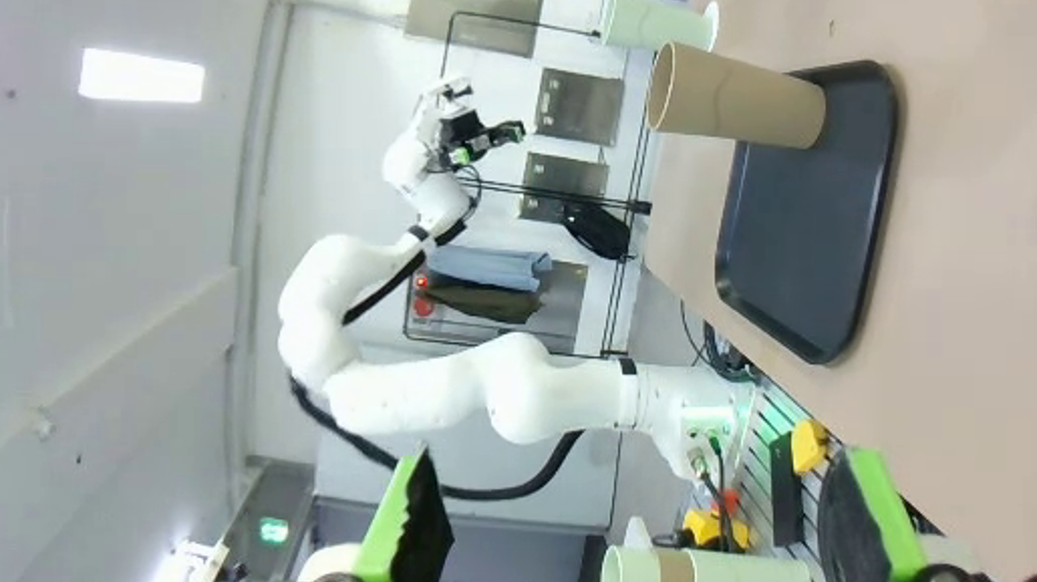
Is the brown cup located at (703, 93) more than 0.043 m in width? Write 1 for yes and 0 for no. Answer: 1
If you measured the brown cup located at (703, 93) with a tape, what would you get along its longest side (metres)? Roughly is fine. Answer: 0.17 m
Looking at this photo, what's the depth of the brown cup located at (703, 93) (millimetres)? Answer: 630 mm
